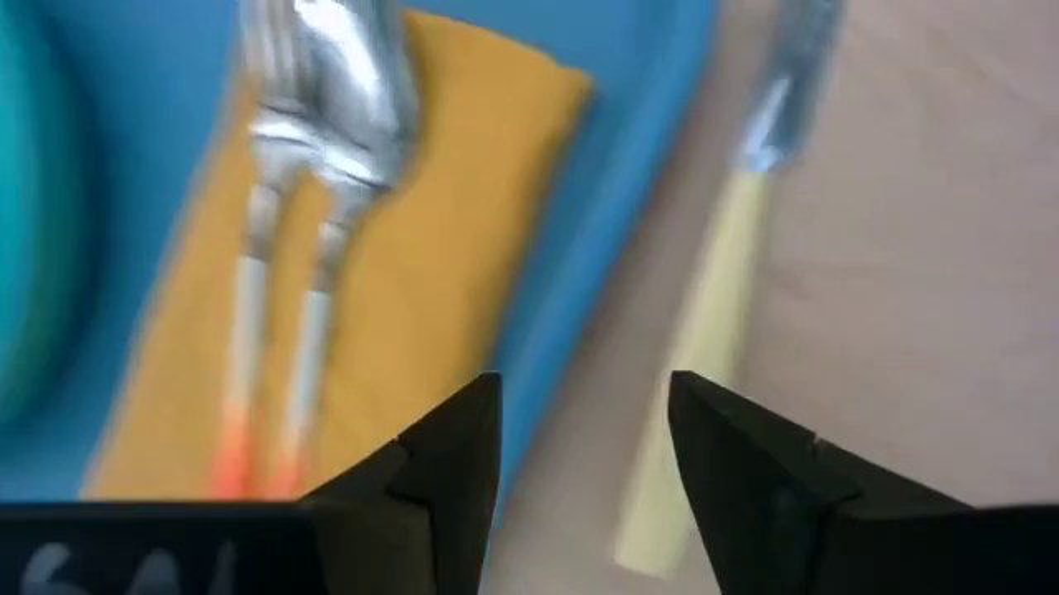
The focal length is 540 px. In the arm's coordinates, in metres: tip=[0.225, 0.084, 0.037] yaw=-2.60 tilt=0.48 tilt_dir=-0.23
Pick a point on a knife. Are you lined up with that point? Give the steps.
Knife: pixel (713, 314)
Spot straight below the gripper: (627, 363)
Offset right in the picture ~ 0.024 m
Offset up in the picture ~ 0.015 m
Picture right, in the arm's axes = (cos(yaw), sin(yaw)) = (cos(-2.60), sin(-2.60)) = (-0.857, -0.516)
Picture up, in the arm's axes = (-sin(yaw), cos(yaw)) = (0.516, -0.857)
Move = offset right * picture right + offset up * picture up = 0.024 * (-0.857, -0.516) + 0.015 * (0.516, -0.857) = (-0.013, -0.025) m
New position = tip + move = (0.225, 0.084) + (-0.013, -0.025) = (0.212, 0.059) m
Length of the move = sqrt((-0.013)**2 + (-0.025)**2) = 0.028 m
Lined up (within 0.02 m)? 0.028 >= 0.02, so no
